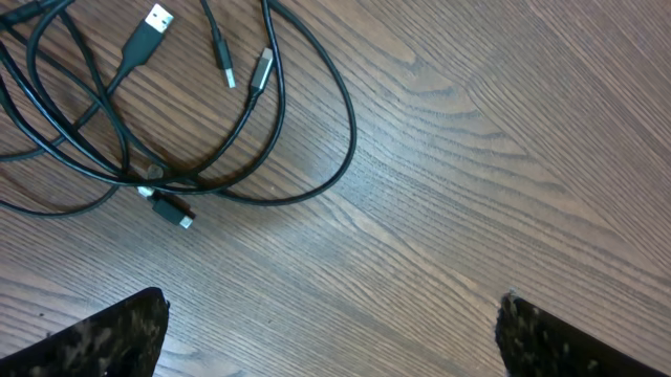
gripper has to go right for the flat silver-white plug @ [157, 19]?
no
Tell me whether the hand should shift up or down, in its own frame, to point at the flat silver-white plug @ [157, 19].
up
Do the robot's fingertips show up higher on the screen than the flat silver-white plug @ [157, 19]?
no
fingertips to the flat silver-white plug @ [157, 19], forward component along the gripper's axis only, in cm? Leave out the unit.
16.8
